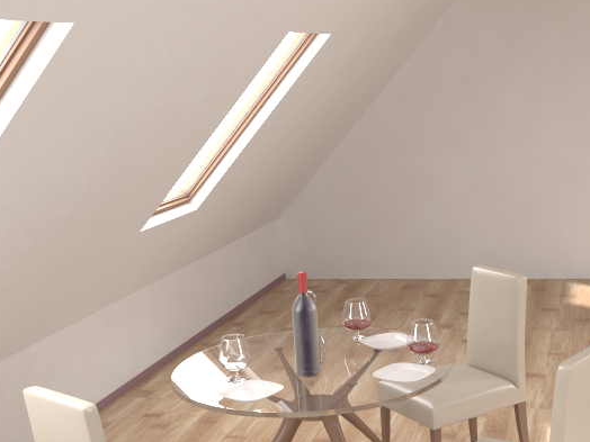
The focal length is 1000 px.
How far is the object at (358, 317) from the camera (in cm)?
462.0
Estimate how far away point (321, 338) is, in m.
4.21
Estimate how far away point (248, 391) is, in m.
3.92
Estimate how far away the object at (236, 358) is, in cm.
411.2
